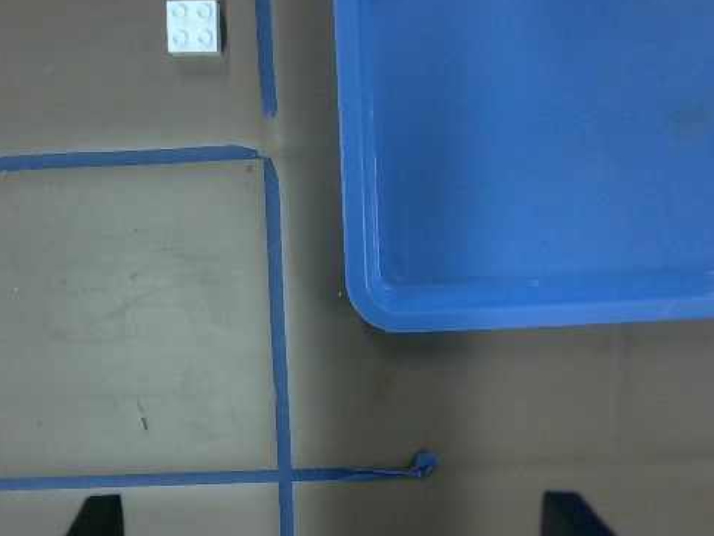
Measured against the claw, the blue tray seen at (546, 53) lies right.
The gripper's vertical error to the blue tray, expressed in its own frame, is 156 mm up.
